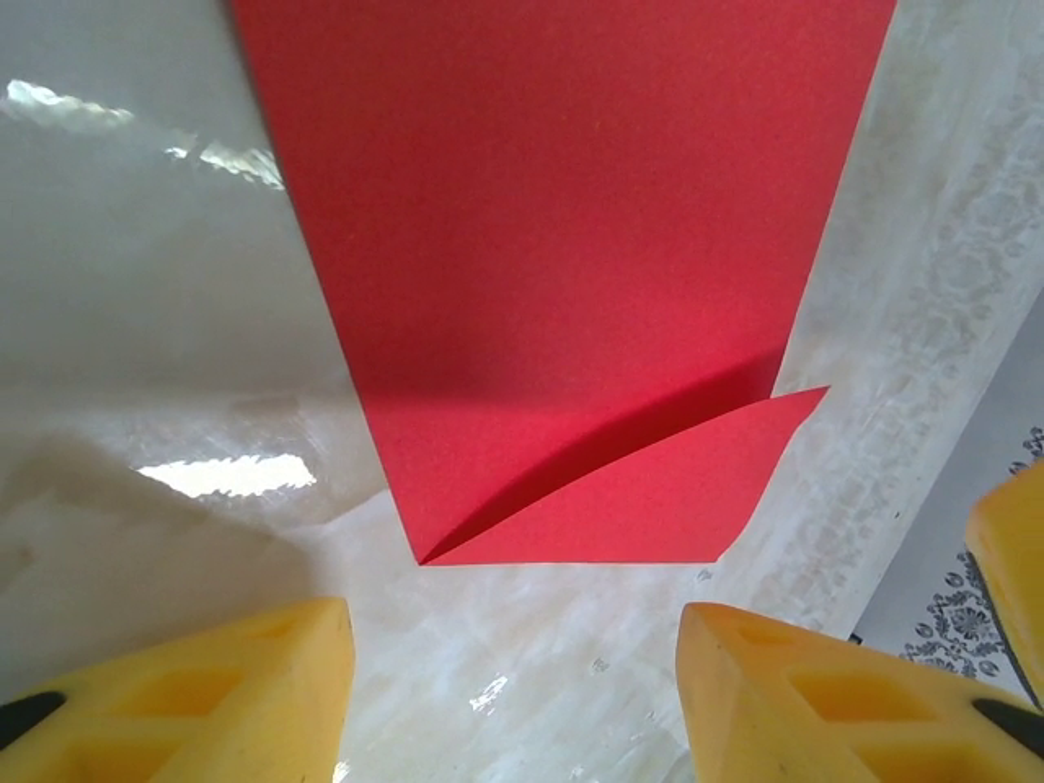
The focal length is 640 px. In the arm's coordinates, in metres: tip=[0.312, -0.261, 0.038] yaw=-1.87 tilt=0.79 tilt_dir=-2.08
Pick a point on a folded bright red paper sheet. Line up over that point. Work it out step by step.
Folded bright red paper sheet: pixel (555, 245)
Where the gripper would land: (419, 544)
Error right in the picture ≈ 0.027 m
Error up in the picture ≈ 0.046 m
Picture right, in the arm's axes = (cos(yaw), sin(yaw)) = (cos(-1.87), sin(-1.87)) = (-0.295, -0.956)
Picture up, in the arm's axes = (-sin(yaw), cos(yaw)) = (0.956, -0.295)
Move = error right · picture right + error up · picture up = 0.027 · (-0.295, -0.956) + 0.046 · (0.956, -0.295) = (0.036, -0.039) m
Goal = tip + move = (0.312, -0.261) + (0.036, -0.039) = (0.348, -0.300) m
Distance to move = √(0.036² + (-0.039)²) = 0.053 m
Lined up already (within 0.02 m)? 0.053 ≥ 0.02, so no
